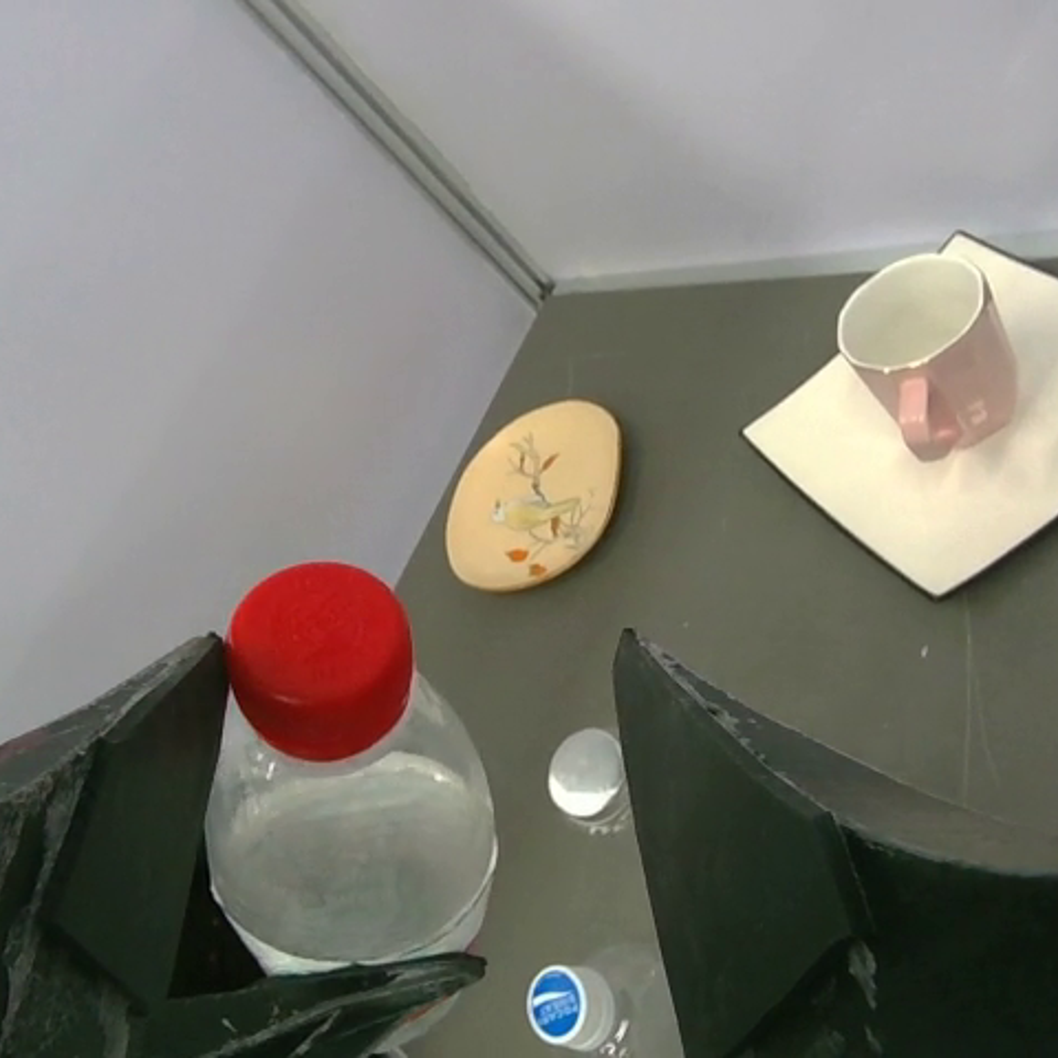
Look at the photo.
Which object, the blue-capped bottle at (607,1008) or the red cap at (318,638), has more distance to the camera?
the blue-capped bottle
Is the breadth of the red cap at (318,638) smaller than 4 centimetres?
yes
